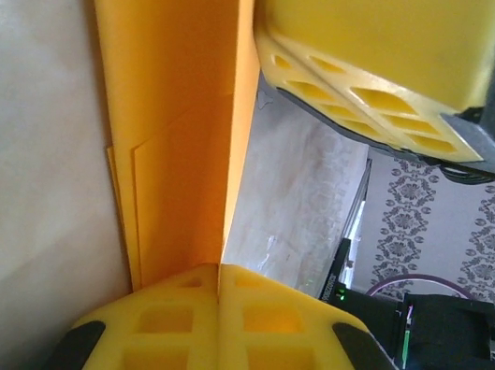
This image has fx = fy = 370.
**Where is the folded layers located at (175, 90) vertically relative to where my hand is pointing, in the wrist camera image?**
up by 5.3 centimetres

**From the jaws, how far left or right is the folded layers located at (175, 90)?**
left by 0.8 centimetres

